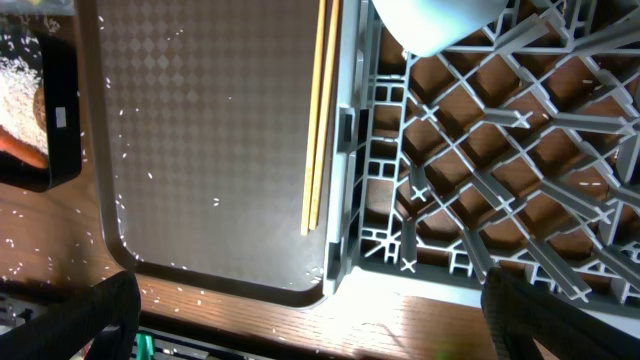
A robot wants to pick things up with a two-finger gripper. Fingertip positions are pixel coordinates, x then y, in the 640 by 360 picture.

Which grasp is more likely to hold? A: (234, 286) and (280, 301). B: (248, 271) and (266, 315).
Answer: B

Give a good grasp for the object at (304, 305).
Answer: [[245, 279], [248, 303]]

